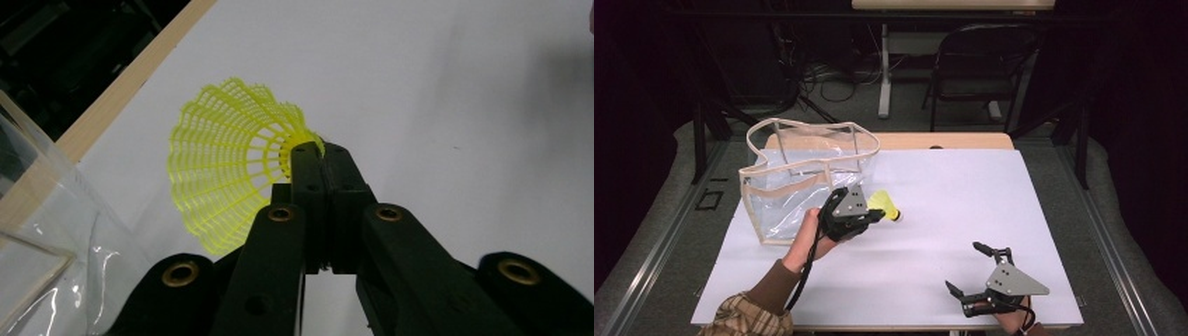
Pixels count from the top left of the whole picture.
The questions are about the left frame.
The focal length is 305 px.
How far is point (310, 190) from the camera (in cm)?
8.7
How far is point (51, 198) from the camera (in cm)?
32.3
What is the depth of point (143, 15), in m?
1.070
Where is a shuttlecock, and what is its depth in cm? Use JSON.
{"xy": [224, 174], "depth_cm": 16.0}
